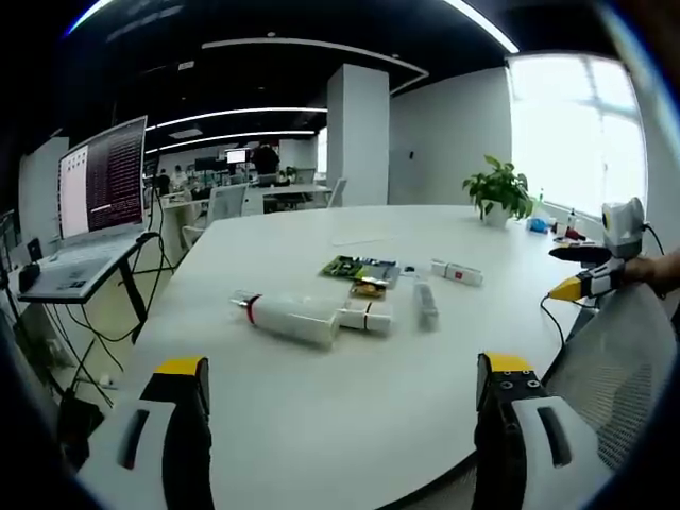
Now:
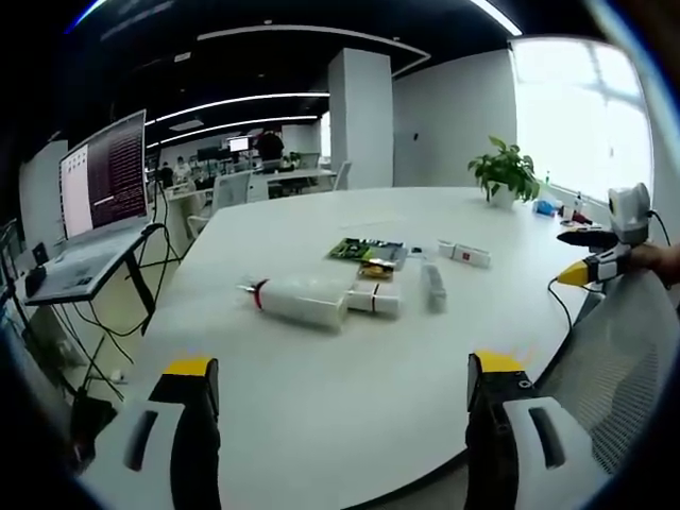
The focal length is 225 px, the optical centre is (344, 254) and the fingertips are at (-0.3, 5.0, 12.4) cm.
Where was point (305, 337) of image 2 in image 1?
[297, 353]
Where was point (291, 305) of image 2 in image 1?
[283, 321]
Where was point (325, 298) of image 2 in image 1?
[317, 315]
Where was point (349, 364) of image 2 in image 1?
[340, 381]
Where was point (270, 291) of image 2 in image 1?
[262, 307]
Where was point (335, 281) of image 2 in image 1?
[328, 298]
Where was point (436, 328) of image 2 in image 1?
[428, 346]
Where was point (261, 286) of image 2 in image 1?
[254, 301]
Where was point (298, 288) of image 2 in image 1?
[291, 304]
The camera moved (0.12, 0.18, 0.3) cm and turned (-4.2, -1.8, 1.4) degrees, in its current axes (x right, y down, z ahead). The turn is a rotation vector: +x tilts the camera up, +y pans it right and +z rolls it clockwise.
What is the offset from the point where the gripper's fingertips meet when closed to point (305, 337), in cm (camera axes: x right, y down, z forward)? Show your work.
Match in image 1: (297, 353)
Lens distortion: small
With the camera's turn undone = (297, 353) rotated by (4.2, 1.8, -1.4) degrees = (308, 334)
Disparity in x = 308 - 305 = 3 px, too small to triangulate
Depth ≈ 26.9 cm
Right of the camera ≈ -4.9 cm
Down from the camera ≈ 10.5 cm
From the fingertips = (right, down, depth) - fingertips = (-4.9, 10.5, 26.9) - (-0.3, 5.0, 12.4) = (-4.6, 5.5, 14.5) cm
Is that point where the fingertips would close? no
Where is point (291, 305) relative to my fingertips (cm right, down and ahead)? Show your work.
Match in image 1: (283, 321)
Lens distortion: small
With the camera's turn undone = (283, 321) rotated by (4.2, 1.8, -1.4) degrees = (293, 304)
Disparity in x = 293 - 291 = 2 px, too small to triangulate
Depth ≈ 28.7 cm
Right of the camera ≈ -7.0 cm
Down from the camera ≈ 6.8 cm
From the fingertips = (right, down, depth) - fingertips = (-7.0, 6.8, 28.7) - (-0.3, 5.0, 12.4) = (-6.7, 1.8, 16.3) cm
Is that point where the fingertips would close? no
